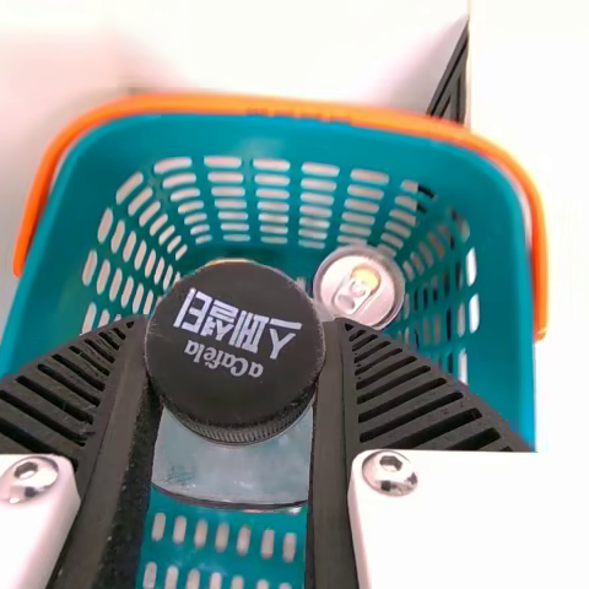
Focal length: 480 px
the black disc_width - 40 millimeters
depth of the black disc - 104 millimeters
